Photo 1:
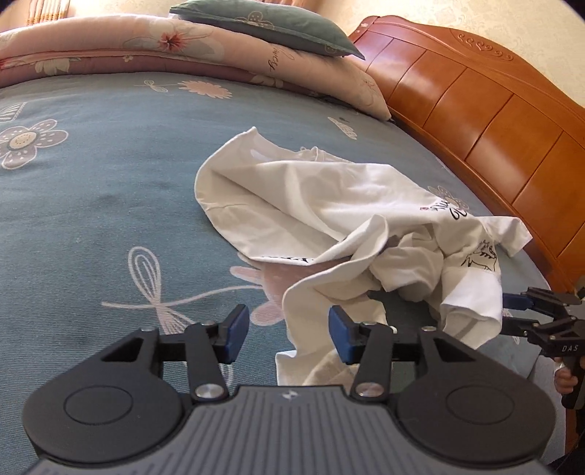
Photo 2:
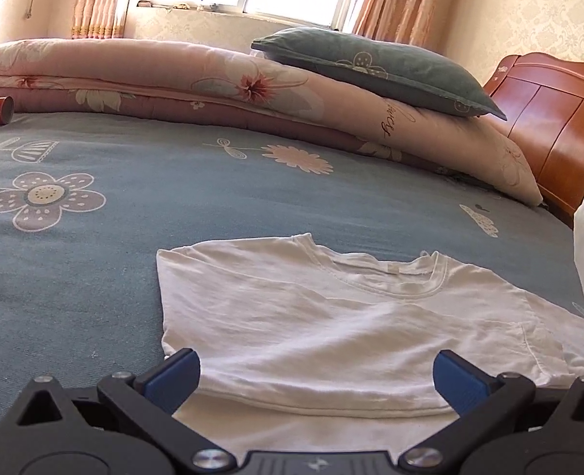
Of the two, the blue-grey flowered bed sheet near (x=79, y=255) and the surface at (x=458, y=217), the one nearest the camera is the blue-grey flowered bed sheet near (x=79, y=255).
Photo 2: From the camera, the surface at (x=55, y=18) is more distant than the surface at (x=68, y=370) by 156 cm.
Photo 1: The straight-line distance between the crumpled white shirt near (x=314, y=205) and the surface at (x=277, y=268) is 8 cm.
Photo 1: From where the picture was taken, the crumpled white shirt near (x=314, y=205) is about 29 cm away.
